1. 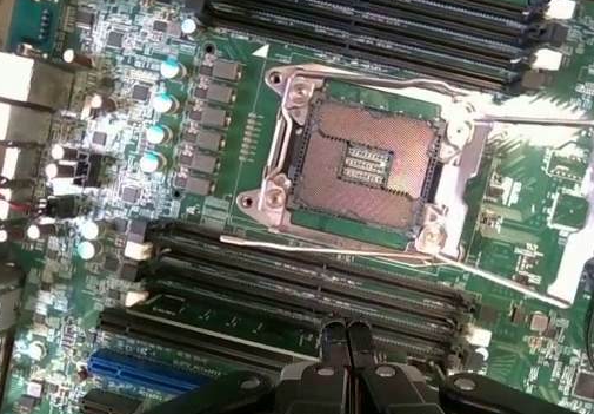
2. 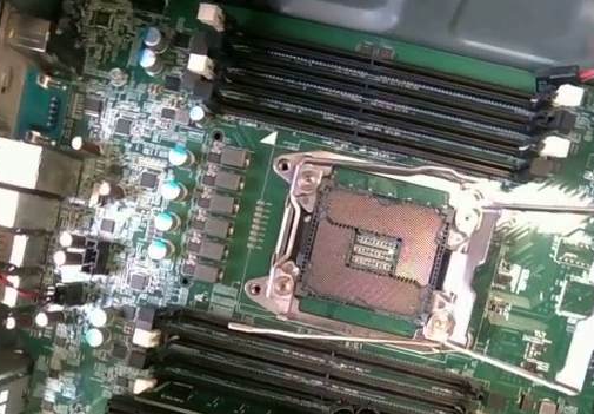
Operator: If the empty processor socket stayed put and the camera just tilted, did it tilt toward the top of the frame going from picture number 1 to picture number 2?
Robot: yes
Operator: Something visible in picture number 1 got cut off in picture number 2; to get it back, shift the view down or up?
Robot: down
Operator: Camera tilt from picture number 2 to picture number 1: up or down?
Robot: down
